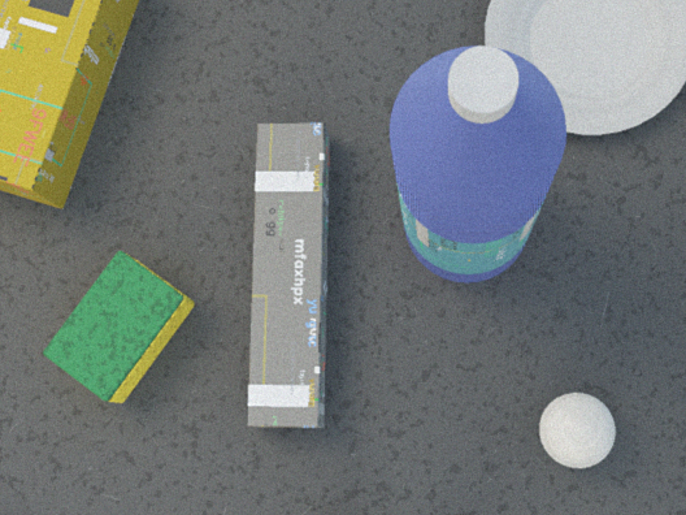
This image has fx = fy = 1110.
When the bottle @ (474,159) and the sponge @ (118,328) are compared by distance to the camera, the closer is the bottle.
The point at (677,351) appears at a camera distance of 0.752 m.
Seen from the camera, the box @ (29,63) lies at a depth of 0.760 m.
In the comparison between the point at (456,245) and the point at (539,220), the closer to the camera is the point at (456,245).
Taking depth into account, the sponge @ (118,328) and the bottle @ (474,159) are 0.331 m apart.
